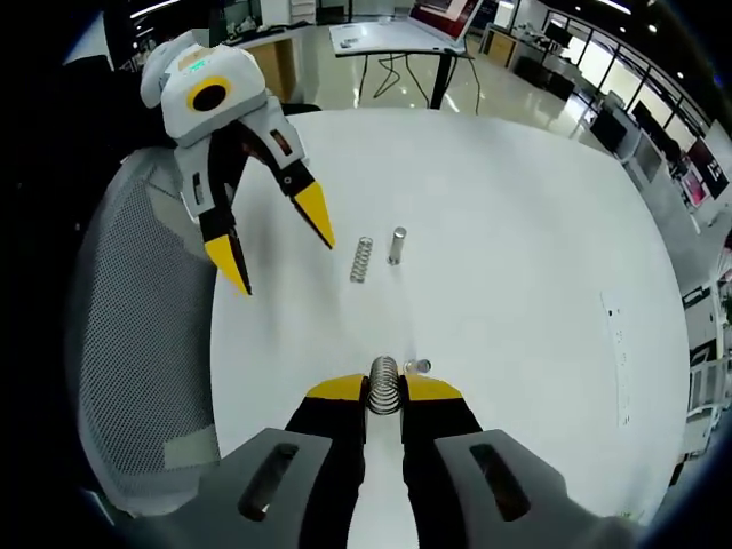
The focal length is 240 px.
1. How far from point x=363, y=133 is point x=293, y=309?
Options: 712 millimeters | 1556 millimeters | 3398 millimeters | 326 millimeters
326 millimeters
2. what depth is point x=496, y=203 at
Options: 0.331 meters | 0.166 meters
0.331 meters
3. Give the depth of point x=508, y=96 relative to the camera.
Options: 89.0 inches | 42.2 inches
89.0 inches
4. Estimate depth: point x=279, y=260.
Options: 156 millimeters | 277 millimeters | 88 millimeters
277 millimeters
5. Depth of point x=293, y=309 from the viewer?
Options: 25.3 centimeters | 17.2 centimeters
25.3 centimeters
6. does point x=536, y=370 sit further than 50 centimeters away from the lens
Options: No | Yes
No
